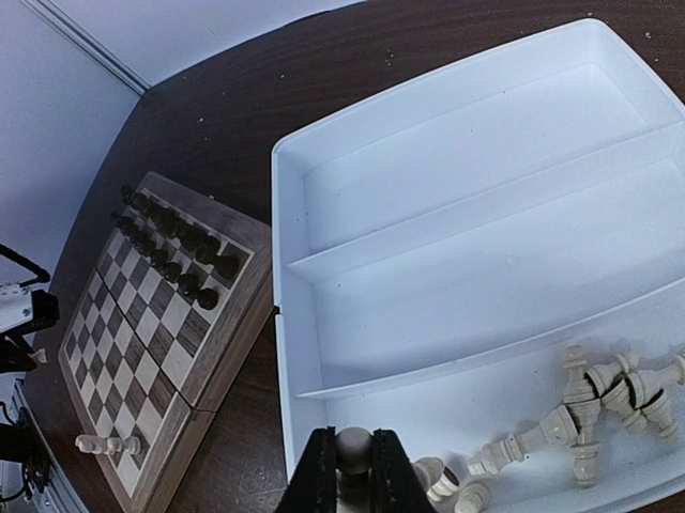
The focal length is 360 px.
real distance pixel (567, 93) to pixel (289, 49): 34.8 centimetres
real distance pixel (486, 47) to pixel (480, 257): 20.0 centimetres
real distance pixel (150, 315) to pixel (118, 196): 32.0 centimetres
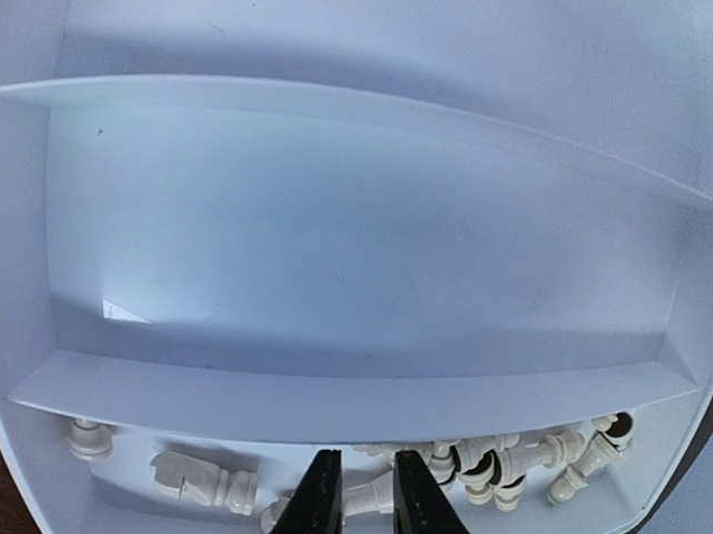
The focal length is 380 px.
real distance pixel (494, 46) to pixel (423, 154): 4.3 centimetres
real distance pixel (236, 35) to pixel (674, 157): 17.5 centimetres
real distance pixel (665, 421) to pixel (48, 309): 26.1 centimetres
